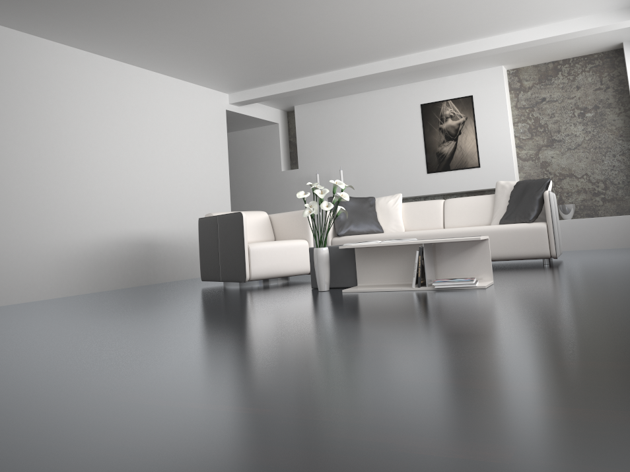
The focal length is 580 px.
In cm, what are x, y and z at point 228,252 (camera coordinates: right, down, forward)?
(-77, 14, 528)

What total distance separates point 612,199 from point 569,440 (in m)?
7.08

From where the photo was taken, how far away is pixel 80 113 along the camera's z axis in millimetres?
5876

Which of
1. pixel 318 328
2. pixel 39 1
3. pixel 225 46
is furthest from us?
pixel 225 46

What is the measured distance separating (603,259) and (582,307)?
127 inches

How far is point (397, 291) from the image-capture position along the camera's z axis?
12.7ft

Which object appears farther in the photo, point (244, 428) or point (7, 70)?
point (7, 70)

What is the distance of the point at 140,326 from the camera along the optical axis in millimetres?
3070

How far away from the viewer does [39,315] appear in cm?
406

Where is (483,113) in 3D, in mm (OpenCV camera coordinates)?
(2279, -1657, 7713)

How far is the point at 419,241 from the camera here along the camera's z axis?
12.5 feet

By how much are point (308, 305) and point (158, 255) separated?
379 centimetres

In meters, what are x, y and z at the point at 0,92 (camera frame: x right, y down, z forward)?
(-2.81, -1.28, 5.12)

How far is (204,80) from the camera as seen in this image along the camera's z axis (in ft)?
24.0

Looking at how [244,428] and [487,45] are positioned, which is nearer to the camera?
[244,428]

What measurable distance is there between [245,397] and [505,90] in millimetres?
7023

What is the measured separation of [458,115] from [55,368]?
22.2 feet

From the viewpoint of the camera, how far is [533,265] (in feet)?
17.2

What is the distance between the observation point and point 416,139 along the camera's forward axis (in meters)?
8.18

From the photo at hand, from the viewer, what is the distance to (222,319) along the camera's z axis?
3.12 metres

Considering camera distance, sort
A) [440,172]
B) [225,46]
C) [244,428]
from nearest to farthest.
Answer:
[244,428]
[225,46]
[440,172]

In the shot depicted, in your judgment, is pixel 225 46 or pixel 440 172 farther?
pixel 440 172

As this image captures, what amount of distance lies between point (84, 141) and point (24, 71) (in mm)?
889
